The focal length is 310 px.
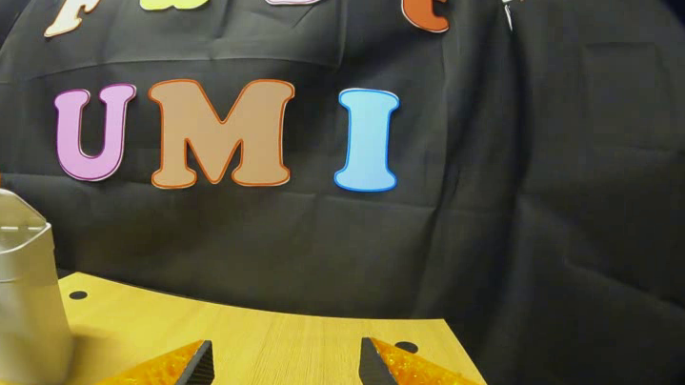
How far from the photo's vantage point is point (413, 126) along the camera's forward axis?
834 mm

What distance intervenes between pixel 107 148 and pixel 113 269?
16.50 inches

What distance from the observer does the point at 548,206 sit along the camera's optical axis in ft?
2.761

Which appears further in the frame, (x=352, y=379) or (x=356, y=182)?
(x=356, y=182)

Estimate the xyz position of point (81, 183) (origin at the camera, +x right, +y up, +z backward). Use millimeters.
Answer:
(-715, 58, -654)

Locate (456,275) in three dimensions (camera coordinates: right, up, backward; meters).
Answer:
(0.364, -0.274, -0.898)

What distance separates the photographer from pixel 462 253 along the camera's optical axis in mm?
894

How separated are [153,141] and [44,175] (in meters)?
0.400

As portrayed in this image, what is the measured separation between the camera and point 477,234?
35.37 inches

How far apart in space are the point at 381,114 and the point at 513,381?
3.383ft

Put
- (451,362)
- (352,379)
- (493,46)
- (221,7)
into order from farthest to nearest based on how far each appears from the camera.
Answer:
(493,46)
(221,7)
(451,362)
(352,379)

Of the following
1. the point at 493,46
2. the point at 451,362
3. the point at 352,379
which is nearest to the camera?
the point at 352,379

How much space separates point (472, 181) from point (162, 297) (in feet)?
3.192

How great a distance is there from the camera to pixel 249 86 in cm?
73.6

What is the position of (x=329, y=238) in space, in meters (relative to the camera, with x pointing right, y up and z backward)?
(-0.033, -0.137, -0.824)

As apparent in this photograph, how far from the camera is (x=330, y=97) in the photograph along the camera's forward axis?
780 millimetres

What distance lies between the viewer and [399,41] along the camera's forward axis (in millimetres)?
806

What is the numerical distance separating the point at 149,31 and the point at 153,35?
0.026 meters

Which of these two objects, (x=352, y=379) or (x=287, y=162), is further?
(x=287, y=162)

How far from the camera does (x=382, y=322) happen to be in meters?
0.798

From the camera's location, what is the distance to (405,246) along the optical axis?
0.859 meters

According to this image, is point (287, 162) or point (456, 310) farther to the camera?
point (456, 310)

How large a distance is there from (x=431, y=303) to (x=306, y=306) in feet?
1.272
